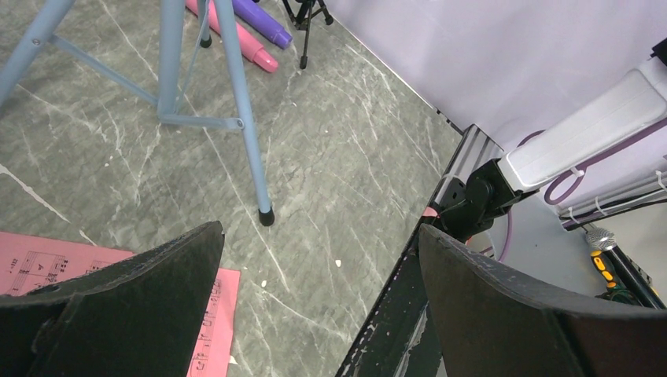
<question>Quick check: fingertips to the pink page at (40,261), along the approach axis, how far? Tell me briefly.</question>
<answer>Around 2.7 inches to go.</answer>
<question>What lateral offset do the fingertips have to make up to be aligned with the pink page at (40,261)? Tell me briefly.</question>
<answer>Roughly 10.8 inches to the left for the pink page at (40,261).</answer>
